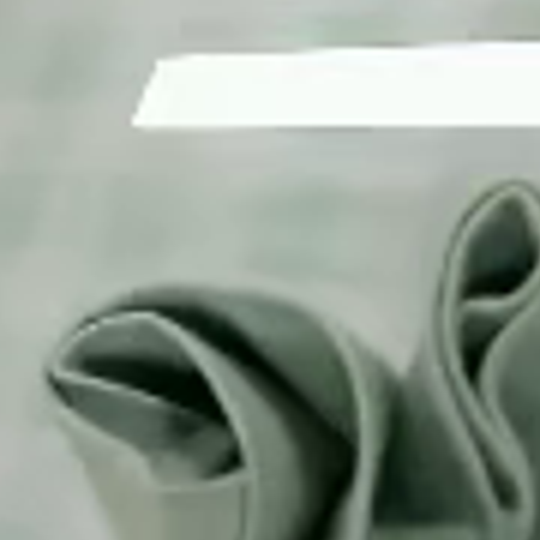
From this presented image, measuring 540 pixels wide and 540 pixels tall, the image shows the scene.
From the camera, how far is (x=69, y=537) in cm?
52.1

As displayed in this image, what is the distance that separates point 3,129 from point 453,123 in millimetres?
252

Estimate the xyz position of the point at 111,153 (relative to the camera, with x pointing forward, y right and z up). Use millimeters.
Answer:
(628, -71, 52)

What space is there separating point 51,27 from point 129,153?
11.4 cm

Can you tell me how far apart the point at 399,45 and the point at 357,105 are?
0.096ft

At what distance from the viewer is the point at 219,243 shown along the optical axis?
56.2cm

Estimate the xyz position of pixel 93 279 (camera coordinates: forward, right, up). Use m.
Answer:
(0.592, -0.076, -0.004)

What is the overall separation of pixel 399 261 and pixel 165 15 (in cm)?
21.0

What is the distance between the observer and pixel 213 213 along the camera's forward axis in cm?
57.2

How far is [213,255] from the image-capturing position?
1.838ft

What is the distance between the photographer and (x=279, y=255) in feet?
1.774

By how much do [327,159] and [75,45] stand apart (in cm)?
18.5

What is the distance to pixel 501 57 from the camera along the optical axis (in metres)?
0.530

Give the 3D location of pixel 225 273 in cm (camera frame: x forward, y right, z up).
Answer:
(55.1, -1.8, -0.1)

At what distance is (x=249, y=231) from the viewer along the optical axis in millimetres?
556

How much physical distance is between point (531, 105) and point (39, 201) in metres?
0.240

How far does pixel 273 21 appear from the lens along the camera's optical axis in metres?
0.612

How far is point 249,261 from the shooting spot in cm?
54.8
